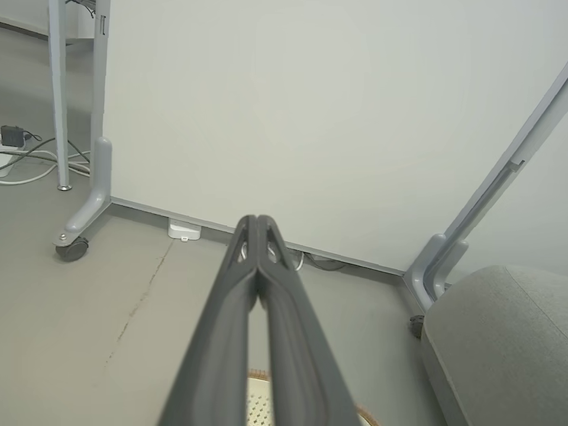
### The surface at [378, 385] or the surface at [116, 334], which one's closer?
surface at [116, 334]

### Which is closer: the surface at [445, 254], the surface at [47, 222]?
surface at [47, 222]

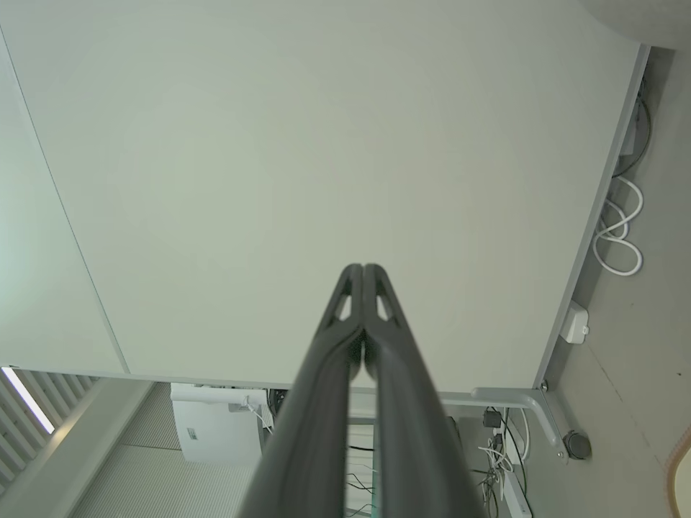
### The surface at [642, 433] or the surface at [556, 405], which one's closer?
surface at [642, 433]

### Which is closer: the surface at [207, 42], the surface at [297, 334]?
surface at [207, 42]

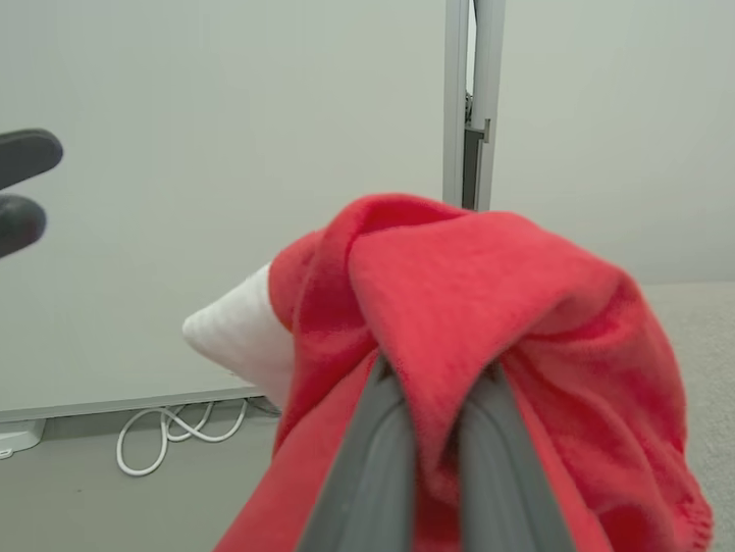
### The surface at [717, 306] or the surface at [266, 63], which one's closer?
surface at [717, 306]

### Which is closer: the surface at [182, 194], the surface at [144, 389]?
surface at [182, 194]

